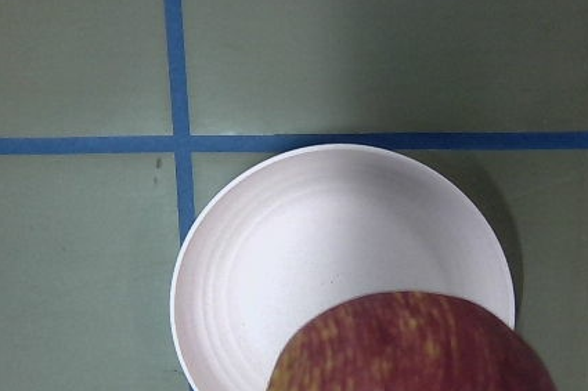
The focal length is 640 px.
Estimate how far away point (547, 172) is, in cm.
37.9
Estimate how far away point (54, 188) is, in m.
0.392
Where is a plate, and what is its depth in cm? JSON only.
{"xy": [321, 227], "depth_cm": 38.7}
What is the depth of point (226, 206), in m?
0.370
